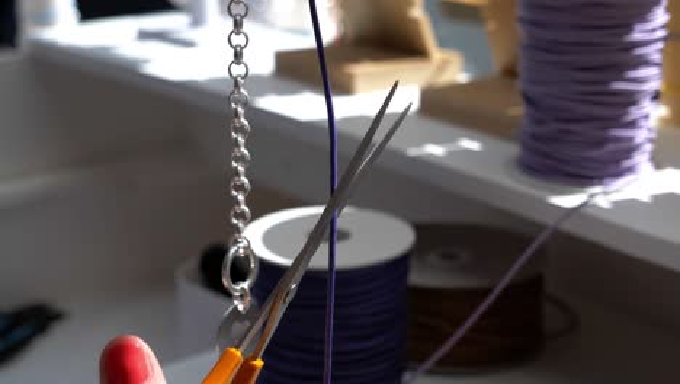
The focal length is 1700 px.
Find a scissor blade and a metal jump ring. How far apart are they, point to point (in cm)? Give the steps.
Scissor blade: pixel (318, 232), depth ≈ 39.8 cm
Metal jump ring: pixel (230, 264), depth ≈ 42.5 cm
Offset across the image ≈ 2.4 cm
Depth offset = 42.5 - 39.8 = 2.7 cm
Straight-line distance = √(offset across the image² + depth offset²) = √(2.4² + 2.7²) = 3.6 cm
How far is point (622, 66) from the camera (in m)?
0.490
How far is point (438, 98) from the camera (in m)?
0.581
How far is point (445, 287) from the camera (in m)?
0.548
